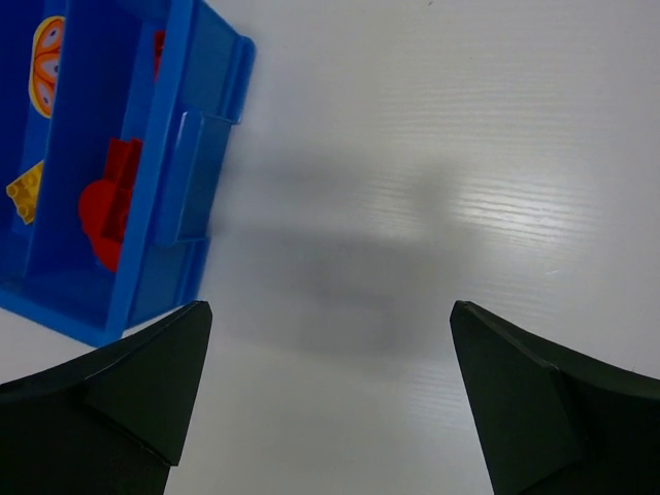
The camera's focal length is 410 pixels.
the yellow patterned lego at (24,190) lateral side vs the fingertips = left
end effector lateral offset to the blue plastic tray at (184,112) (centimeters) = left: 7.2
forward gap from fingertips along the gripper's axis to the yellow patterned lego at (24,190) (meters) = 0.139
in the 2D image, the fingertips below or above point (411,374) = above
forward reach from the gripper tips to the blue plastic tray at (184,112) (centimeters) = 10.3
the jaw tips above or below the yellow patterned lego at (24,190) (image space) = below
